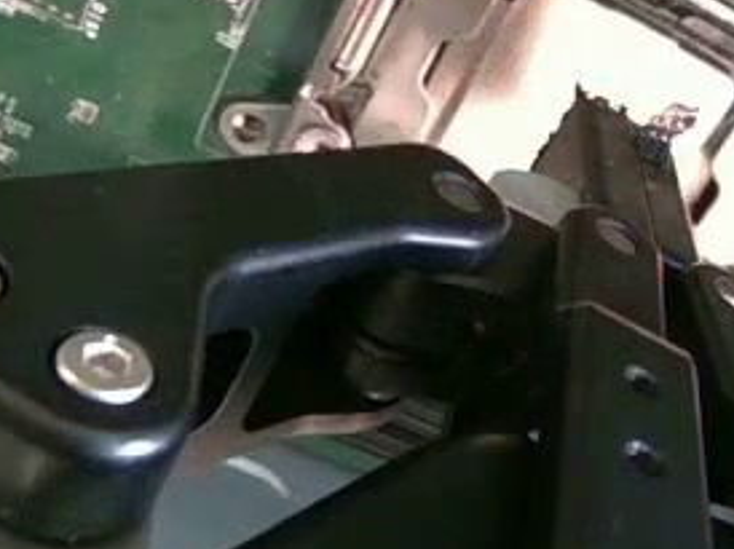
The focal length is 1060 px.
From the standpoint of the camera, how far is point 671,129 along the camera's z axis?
165 millimetres

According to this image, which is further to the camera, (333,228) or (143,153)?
(143,153)

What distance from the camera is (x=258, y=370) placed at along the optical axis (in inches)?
4.02

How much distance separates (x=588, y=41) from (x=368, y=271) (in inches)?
2.92

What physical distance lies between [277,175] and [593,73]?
0.078 metres

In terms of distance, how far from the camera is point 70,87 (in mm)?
185

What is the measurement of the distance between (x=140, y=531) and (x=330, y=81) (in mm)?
106

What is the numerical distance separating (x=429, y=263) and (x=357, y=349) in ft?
0.038

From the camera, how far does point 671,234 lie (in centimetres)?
13.5

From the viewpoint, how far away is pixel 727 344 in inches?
4.37

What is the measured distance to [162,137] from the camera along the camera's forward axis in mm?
188

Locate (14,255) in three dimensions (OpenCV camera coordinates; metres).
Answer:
(-0.025, -0.001, 0.081)

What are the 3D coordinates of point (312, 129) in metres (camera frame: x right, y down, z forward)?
(-0.009, -0.024, 0.175)

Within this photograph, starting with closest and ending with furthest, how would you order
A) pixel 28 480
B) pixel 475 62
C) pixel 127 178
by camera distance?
pixel 28 480, pixel 127 178, pixel 475 62

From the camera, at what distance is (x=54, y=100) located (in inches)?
7.36

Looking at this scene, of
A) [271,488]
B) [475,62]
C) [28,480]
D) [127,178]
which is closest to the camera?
[28,480]

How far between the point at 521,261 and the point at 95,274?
0.050m

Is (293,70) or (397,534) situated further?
(293,70)

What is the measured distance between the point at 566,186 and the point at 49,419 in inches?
3.53

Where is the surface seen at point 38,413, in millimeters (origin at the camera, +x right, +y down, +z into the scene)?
(-20, 9, 70)

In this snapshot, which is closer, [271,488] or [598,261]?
[598,261]

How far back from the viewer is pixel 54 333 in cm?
7.6

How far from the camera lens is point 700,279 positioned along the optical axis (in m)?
0.125
